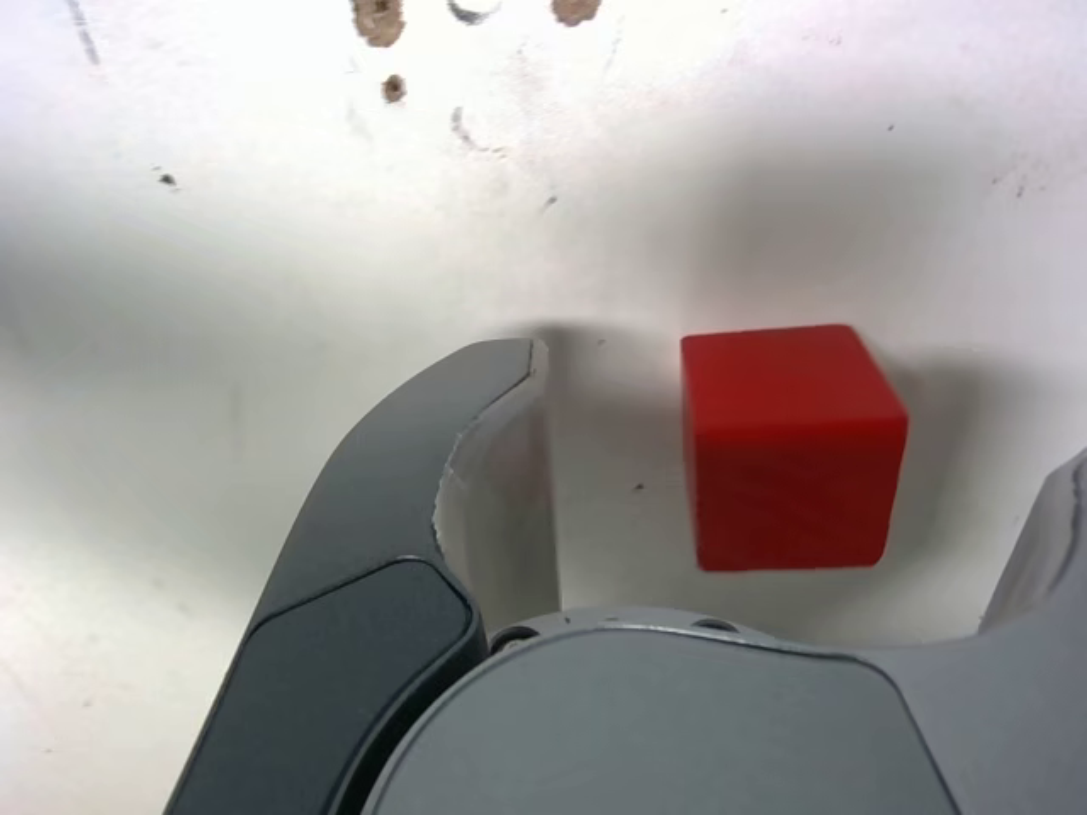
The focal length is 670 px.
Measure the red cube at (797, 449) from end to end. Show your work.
Real size ≈ 5.5 cm
Edges: (791, 328), (803, 569)
Size in the image = √((803 − 791)² + (569 − 328)²) = 241 px
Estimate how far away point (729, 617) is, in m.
0.214
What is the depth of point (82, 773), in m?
0.320
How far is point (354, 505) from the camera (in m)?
0.084
